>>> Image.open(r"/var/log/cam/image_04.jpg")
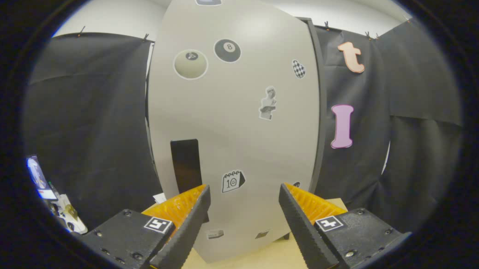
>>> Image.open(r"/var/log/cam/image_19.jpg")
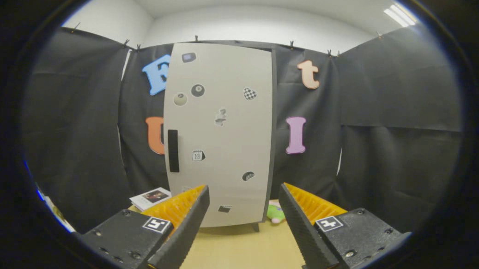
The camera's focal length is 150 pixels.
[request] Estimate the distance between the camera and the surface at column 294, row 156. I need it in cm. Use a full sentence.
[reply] Looking through the camera, the surface at column 294, row 156 is about 104.2cm away.
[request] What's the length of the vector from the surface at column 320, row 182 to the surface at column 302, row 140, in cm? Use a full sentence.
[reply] Between the surface at column 320, row 182 and the surface at column 302, row 140, the distance is 45.6cm.
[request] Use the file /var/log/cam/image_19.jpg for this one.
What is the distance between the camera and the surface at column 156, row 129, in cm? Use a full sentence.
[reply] The range from the camera to the surface at column 156, row 129 is 96.8cm.
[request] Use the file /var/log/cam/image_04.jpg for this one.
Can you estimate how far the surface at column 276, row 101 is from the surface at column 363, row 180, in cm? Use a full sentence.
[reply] From the surface at column 363, row 180 to the surface at column 276, row 101 it is 108.1cm.
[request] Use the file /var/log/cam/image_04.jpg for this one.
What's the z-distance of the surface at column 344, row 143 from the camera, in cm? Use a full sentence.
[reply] From where the picture was taken, the surface at column 344, row 143 is about 77.0cm away.
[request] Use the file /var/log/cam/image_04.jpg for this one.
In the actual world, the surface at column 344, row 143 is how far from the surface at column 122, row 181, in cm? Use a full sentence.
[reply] A straight line from the surface at column 344, row 143 to the surface at column 122, row 181 would be 152.0cm long.
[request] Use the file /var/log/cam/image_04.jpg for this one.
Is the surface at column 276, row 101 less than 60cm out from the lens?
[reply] Yes
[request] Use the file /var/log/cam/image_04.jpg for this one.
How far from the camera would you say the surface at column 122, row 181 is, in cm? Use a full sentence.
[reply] The surface at column 122, row 181 appears at a camera distance of 79.5cm.
